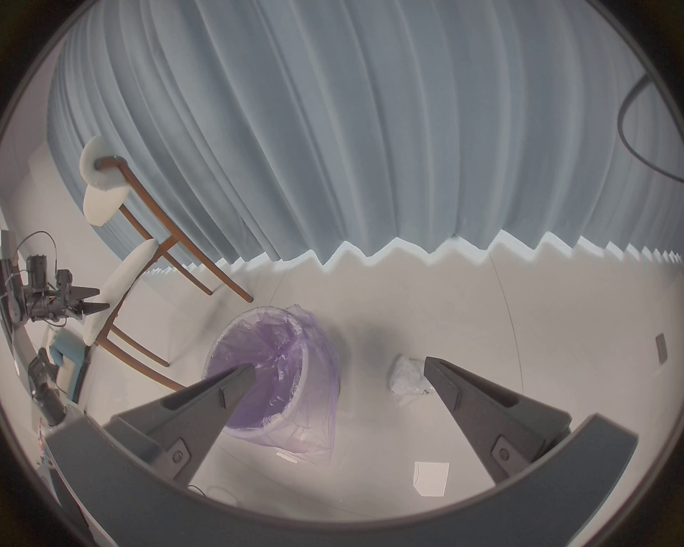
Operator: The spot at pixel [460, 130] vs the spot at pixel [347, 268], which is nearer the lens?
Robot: spot at pixel [460, 130]
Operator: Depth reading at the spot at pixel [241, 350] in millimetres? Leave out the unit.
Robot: 349
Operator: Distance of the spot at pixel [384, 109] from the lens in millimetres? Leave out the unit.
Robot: 355
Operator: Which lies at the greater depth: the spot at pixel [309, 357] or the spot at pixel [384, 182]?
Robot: spot at pixel [384, 182]
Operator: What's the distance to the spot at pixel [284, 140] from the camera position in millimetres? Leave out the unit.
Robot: 429
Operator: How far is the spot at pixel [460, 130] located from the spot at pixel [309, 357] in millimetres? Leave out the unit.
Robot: 610
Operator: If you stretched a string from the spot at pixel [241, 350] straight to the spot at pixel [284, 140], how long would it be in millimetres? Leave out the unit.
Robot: 544
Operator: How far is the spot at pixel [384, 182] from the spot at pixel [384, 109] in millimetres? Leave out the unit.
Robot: 212
